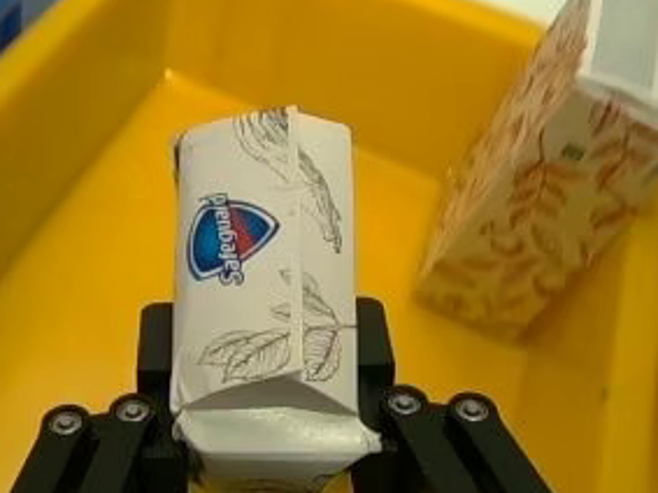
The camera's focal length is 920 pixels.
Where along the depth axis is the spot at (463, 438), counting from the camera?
Approx. 6.1in
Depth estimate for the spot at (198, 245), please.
Approx. 6.4in
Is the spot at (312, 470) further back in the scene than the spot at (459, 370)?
No
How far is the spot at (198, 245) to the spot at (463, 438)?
Approx. 2.2in
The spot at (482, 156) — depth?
Approx. 11.6in
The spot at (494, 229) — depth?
Approx. 10.6in
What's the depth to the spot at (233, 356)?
Approx. 6.1in
